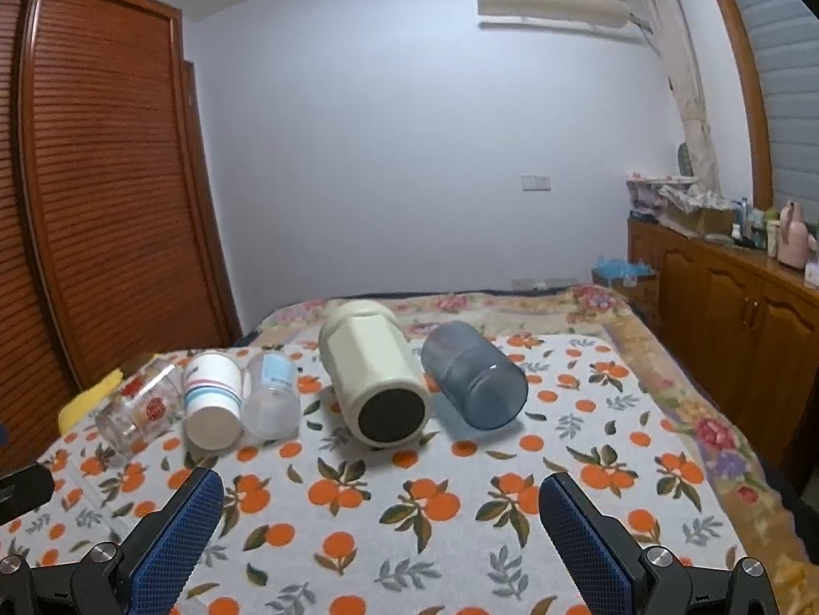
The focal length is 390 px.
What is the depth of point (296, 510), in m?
0.261
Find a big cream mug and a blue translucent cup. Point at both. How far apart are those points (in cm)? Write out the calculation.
Big cream mug: pixel (373, 373), depth ~ 29.2 cm
Blue translucent cup: pixel (473, 373), depth ~ 30.5 cm
Offset across the image ~ 8.0 cm
Depth offset = 30.5 - 29.2 = 1.3 cm
Straight-line distance = sqrt(offset across the image**2 + depth offset**2) = sqrt(8.0**2 + 1.3**2) = 8.1 cm
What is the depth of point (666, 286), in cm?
148.8
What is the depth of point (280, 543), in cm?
23.4
